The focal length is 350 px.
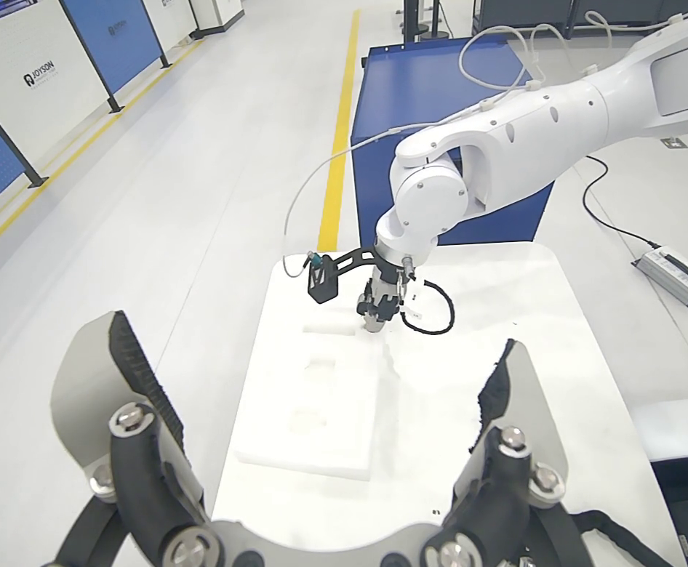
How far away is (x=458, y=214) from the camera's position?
0.396 metres

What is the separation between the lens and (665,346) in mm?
1203

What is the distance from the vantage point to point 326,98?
10.202ft

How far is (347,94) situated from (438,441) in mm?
3192

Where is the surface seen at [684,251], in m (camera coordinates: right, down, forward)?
(1.465, -0.142, 1.508)

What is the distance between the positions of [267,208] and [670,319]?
193.1 centimetres

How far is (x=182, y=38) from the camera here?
16.603ft

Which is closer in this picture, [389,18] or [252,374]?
[252,374]

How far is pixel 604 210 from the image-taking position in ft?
5.761

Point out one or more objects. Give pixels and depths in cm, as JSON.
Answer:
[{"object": "foam block", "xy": [316, 399], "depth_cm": 51.6}, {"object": "blue cabinet", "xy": [403, 102], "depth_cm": 83.0}]

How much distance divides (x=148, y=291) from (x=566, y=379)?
1.764 m

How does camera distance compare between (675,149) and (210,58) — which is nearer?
(675,149)

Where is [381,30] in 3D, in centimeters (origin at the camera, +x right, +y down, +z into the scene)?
(43.7, -296.7, 434.6)

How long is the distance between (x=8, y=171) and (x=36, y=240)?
2.959 feet

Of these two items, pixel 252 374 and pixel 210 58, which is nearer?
pixel 252 374

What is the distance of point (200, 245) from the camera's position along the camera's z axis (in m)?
1.914

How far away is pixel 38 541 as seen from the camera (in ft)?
3.051

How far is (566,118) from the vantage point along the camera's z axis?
36.1 centimetres
